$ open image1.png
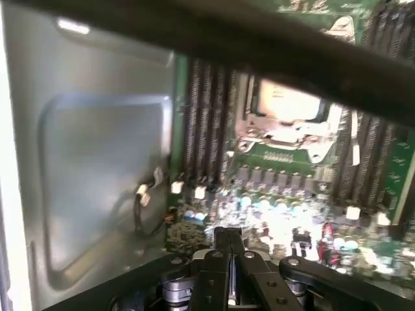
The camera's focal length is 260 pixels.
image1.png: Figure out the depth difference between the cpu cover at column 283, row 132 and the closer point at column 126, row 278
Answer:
3.9 inches.
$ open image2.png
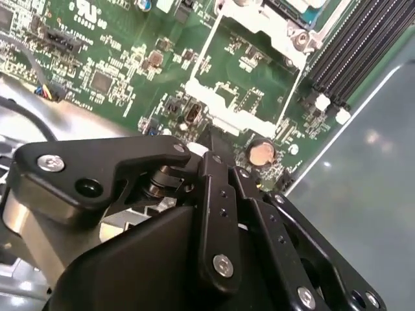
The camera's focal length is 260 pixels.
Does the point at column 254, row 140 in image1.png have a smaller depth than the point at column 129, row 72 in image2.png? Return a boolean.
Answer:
False
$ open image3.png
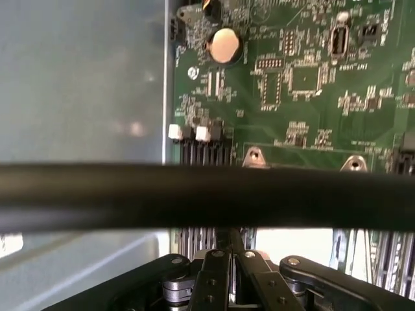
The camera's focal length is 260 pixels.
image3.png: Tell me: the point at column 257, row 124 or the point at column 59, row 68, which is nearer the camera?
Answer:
The point at column 59, row 68.
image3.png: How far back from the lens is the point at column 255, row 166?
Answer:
6.3 inches.
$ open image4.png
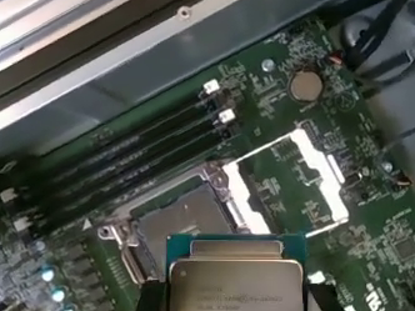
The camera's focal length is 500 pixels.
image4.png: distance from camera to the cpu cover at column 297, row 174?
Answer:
12.6 inches.
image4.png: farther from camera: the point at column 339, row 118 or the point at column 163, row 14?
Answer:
The point at column 339, row 118.
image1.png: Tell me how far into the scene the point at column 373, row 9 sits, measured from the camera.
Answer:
6.6 inches.
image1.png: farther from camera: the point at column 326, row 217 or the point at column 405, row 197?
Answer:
The point at column 326, row 217.
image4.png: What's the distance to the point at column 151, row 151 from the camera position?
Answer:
12.6 inches.
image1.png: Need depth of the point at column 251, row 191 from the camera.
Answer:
8.5 inches.
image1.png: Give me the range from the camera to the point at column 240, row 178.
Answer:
8.3 inches.
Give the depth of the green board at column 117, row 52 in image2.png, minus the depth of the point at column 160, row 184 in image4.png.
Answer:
-6.6 inches.
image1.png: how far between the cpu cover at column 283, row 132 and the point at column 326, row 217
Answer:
3.0 inches.
